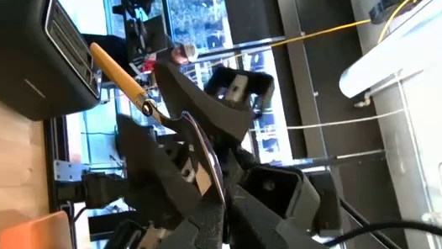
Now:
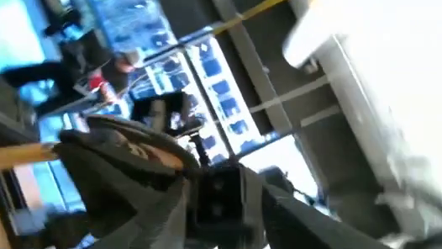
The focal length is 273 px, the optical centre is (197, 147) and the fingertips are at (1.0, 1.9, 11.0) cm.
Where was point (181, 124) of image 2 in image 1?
[254, 108]
